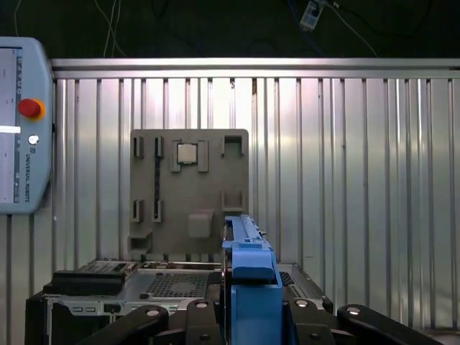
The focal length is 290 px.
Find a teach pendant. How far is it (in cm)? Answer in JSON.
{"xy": [18, 122], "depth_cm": 47.3}
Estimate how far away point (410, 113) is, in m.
0.517
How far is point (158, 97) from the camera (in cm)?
51.2
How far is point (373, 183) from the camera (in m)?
0.514
